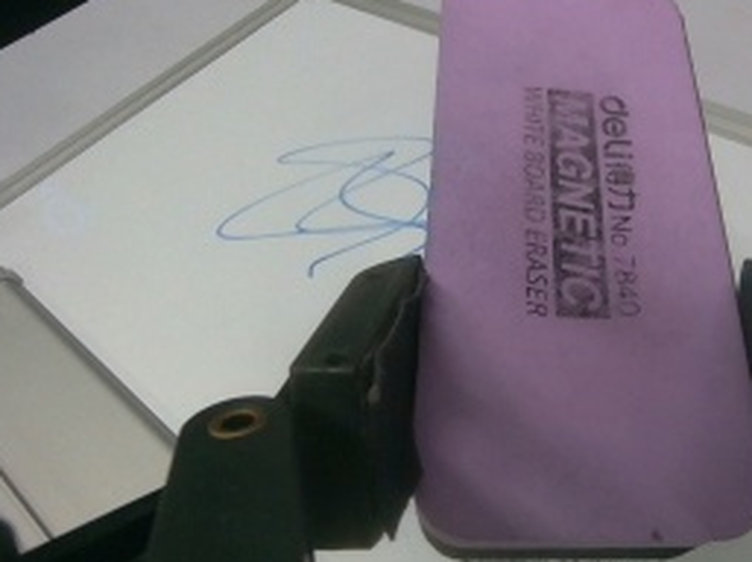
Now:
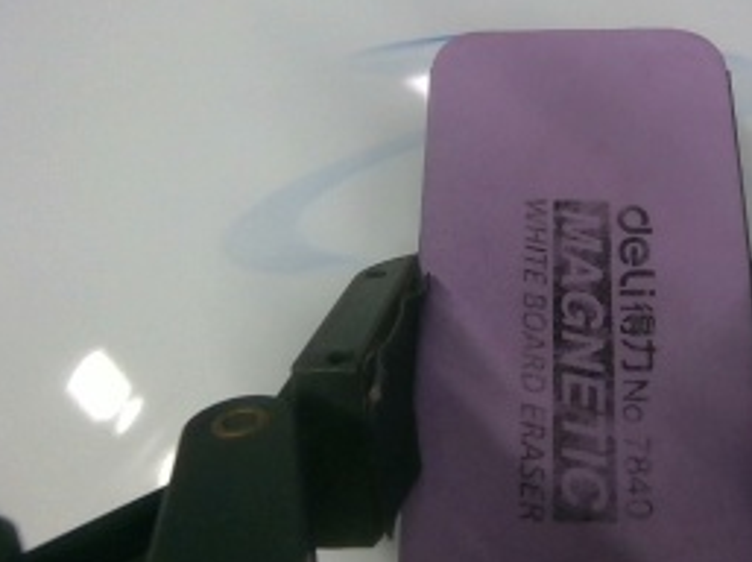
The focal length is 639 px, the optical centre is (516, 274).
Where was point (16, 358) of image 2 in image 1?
[105, 295]
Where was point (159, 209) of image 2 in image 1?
[173, 232]
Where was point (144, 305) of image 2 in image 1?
[163, 268]
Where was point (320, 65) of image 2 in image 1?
[250, 169]
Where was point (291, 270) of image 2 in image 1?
[228, 246]
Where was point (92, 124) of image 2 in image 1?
[146, 205]
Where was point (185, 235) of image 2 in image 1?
[184, 240]
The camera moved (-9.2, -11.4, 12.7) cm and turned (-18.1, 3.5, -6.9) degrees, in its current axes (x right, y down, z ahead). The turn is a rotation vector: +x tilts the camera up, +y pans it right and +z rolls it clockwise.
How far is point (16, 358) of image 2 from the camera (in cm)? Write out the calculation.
Match in image 1: (105, 295)
Lens distortion: small
With the camera's turn undone = (105, 295) rotated by (18.1, -3.5, 6.9) degrees = (36, 26)
Shift in y = 26 - 358 = -332 px
Pixels from centre = 26 - 274 = -248 px
Depth = (focal length * move down - pixels from centre * move ahead) / shift = (639 * (-11.4) - (-248) * 12.7) / (-332) = (-7284.6 - (-3149.6)) / (-332) = -4135 / (-332) = 12.5 cm
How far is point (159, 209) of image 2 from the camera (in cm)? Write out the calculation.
Match in image 1: (173, 232)
Lens distortion: small
With the camera's turn undone = (173, 232) rotated by (18.1, -3.5, 6.9) degrees = (109, -39)
Shift in y = -39 - 209 = -248 px
Pixels from centre = -39 - 274 = -313 px
Depth = (focal length * move down - pixels from centre * move ahead) / shift = (639 * (-11.4) - (-313) * 12.7) / (-248) = (-7284.6 - (-3975.1)) / (-248) = -3309.5 / (-248) = 13.3 cm
